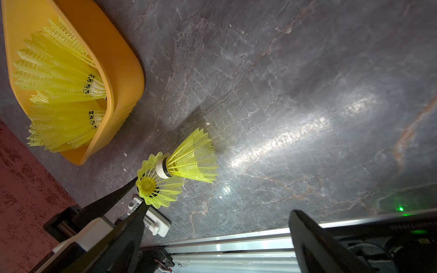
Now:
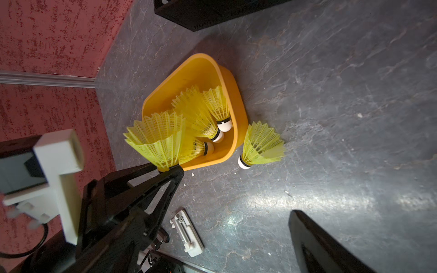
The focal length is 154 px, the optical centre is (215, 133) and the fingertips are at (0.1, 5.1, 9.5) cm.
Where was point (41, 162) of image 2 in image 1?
out of view
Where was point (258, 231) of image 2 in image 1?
[203, 180]
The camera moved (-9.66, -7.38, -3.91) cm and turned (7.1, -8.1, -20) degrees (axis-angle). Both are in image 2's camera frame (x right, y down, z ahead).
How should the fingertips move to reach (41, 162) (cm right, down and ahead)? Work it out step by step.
Same point in image 1: out of view, so can't triangulate
Depth by eye ~ 11.4 cm
Right of the camera ~ -13.0 cm
Down from the camera ~ 2.0 cm
Offset = (right, down, depth) - fingertips = (-13.0, 2.0, 11.4) - (0.1, 5.1, 9.5) = (-13.1, -3.1, 1.9) cm
Would the fingertips close on that exact spot? no
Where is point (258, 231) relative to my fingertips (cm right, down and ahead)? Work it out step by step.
Same point in image 1: (203, 180)
Lens distortion: small
Without the rotation = (203, 180) rotated by (-7.1, 8.1, 20) degrees = (205, 197)
Shift in x = 205 - 258 = -53 px
Pixels from centre = 205 - 215 = -10 px
Depth = (focal length * move right - pixels from centre * move ahead) / shift = (154 * (-9.66) - (-10) * (-3.91)) / (-53) = (-1487.64 - 39.1) / (-53) = -1526.74 / (-53) = 28.8 cm
Right of the camera ~ 8.1 cm
Down from the camera ~ 17.0 cm
Offset = (right, down, depth) - fingertips = (8.1, 17.0, 28.8) - (0.1, 5.1, 9.5) = (8.0, 11.9, 19.3) cm
Would the fingertips close on that exact spot? no
